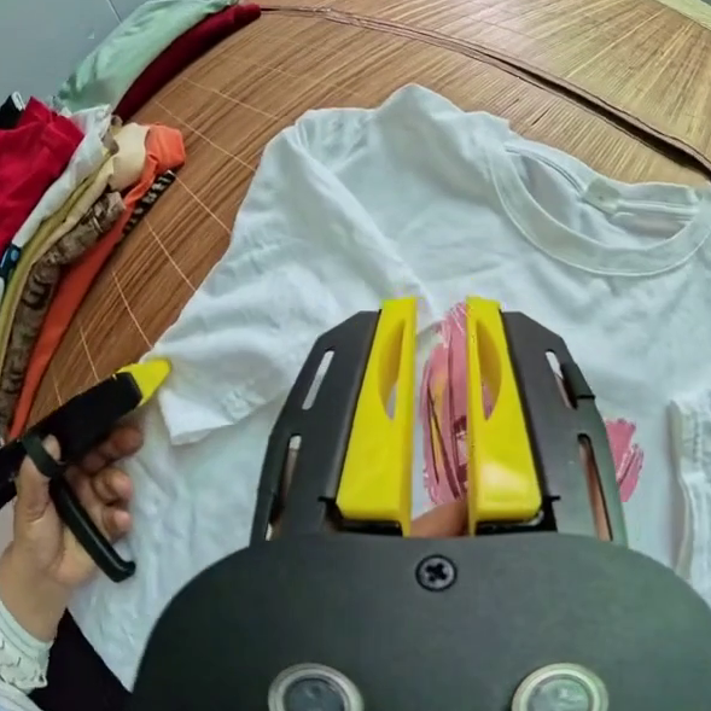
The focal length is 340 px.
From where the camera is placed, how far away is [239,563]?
2.15 inches

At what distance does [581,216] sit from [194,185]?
353 mm

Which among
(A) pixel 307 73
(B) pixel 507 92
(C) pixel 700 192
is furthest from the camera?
(A) pixel 307 73

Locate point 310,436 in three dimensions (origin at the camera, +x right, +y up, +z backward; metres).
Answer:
(-0.011, -0.019, -0.079)

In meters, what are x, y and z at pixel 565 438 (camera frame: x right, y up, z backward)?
(0.045, -0.020, -0.063)

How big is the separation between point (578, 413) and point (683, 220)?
230 millimetres

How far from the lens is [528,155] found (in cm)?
19.6

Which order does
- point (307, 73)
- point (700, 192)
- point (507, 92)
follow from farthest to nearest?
point (307, 73) > point (507, 92) > point (700, 192)

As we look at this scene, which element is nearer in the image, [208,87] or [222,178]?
[222,178]

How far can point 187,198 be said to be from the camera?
300mm

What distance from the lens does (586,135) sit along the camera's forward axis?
0.201 meters

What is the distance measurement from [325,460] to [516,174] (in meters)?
0.227

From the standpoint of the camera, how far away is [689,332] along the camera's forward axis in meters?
0.144

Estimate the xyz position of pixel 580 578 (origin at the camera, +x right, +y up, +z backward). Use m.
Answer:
(0.033, -0.038, -0.039)

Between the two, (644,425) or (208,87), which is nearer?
(644,425)

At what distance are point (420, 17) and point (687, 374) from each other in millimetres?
514

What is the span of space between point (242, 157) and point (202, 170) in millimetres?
51

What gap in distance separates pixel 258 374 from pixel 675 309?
0.932 feet

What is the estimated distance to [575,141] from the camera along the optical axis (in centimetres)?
20.3

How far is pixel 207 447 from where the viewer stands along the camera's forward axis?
227mm

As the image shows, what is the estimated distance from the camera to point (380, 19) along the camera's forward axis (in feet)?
1.030

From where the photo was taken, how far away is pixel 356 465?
7.1 cm

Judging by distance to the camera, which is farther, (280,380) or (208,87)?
(208,87)
